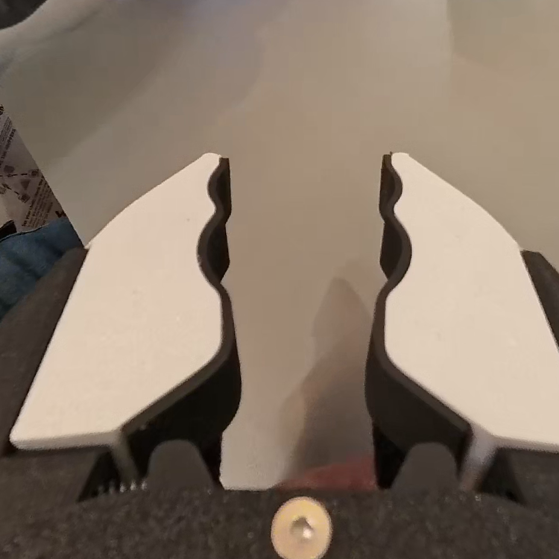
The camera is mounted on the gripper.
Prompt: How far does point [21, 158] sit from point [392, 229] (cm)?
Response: 72.4 cm.

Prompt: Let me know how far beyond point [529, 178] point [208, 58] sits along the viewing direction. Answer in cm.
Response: 10.3 cm.

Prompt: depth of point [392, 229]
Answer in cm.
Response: 9.8 cm.

